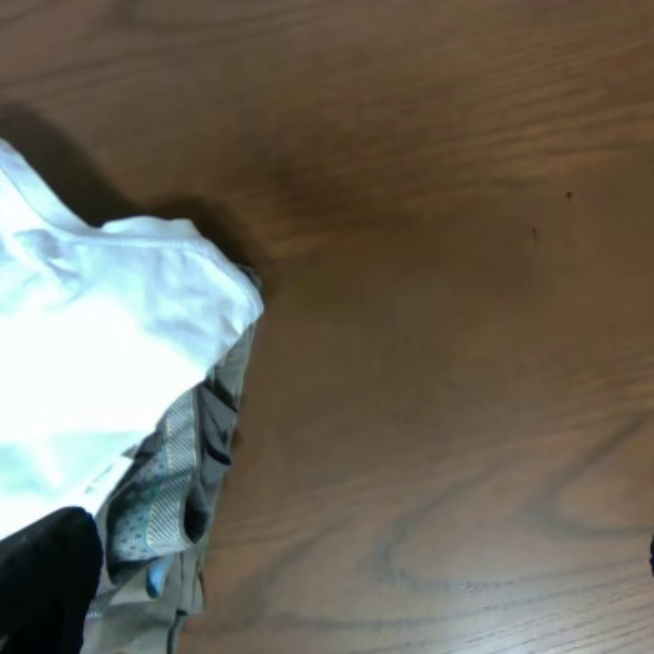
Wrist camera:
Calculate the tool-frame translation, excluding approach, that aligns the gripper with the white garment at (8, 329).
left 7.8in / down 2.6in
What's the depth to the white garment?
12.3in
